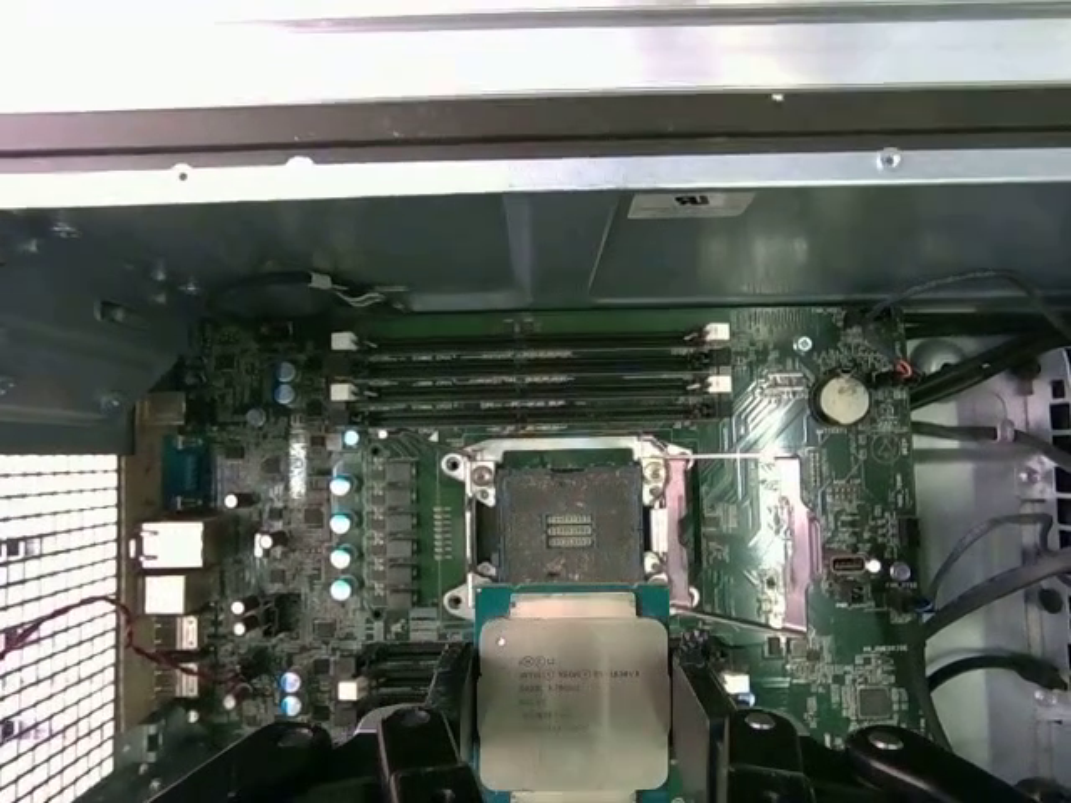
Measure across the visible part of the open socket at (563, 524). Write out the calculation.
Actual size ~ 8.6 cm
Edges: (465, 529), (679, 519)
Apparent size = sqrt((679 - 465)**2 + (529 - 519)**2) = 214 px
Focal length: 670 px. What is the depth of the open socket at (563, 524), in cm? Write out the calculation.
Distance = focal length * actual size / apparent size = 670 * 8.6 / 214 = 26.9 cm
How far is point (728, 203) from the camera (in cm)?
16.6
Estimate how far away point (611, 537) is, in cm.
27.0
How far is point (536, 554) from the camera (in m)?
0.27
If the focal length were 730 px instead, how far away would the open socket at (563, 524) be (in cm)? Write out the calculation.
Distance = focal length * actual size / apparent size = 730 * 8.6 / 214 = 29.3 cm
